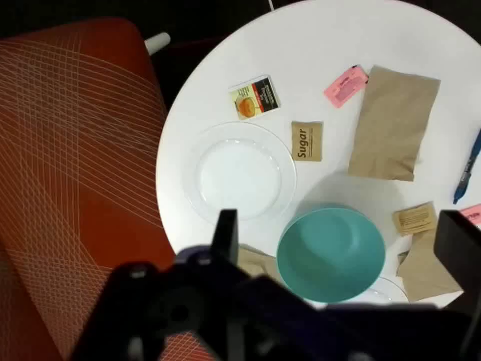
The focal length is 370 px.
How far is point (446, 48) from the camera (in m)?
0.52
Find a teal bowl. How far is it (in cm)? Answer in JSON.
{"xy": [331, 255], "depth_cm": 63.4}
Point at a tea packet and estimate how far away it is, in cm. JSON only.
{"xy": [255, 98], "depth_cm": 55.4}
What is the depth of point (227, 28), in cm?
123.3
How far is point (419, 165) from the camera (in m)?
0.59
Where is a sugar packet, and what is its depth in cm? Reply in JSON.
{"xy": [307, 141], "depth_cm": 57.2}
